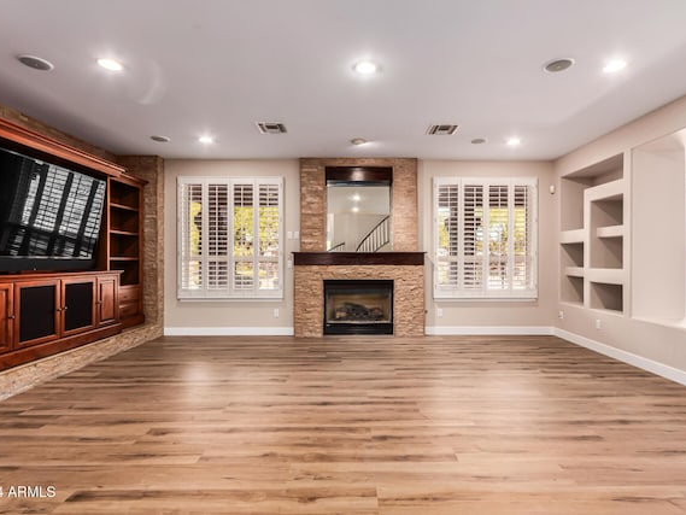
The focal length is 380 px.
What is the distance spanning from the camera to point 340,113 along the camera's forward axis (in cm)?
398

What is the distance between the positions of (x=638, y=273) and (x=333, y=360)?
3.58 meters

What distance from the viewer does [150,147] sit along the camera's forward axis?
539 cm

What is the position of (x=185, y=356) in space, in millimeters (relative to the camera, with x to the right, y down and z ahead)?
(-1912, 1203, 4640)

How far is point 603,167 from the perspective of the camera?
16.5ft

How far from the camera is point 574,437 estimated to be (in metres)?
2.40

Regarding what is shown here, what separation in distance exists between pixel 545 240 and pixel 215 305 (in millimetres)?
5292

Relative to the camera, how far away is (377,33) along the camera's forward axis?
254 centimetres

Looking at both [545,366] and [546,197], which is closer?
[545,366]

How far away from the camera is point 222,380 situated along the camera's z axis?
3656 mm

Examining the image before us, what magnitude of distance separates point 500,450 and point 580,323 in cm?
372

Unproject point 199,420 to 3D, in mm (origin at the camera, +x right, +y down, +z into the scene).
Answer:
(-1028, 1172, 2743)

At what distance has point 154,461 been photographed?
7.16ft

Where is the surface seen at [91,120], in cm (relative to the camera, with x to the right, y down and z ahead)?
(-280, -153, 430)

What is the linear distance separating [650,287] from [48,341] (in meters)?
6.36

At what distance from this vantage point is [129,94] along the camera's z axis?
3.59m

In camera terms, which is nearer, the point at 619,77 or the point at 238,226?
the point at 619,77

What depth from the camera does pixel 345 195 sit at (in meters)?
5.96

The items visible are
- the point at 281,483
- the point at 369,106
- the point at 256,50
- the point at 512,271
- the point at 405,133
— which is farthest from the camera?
the point at 512,271

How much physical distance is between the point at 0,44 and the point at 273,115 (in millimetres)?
2132

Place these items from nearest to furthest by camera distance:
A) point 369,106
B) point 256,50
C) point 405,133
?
point 256,50 → point 369,106 → point 405,133

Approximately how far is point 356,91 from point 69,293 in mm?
3648

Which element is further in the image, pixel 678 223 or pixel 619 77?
pixel 678 223
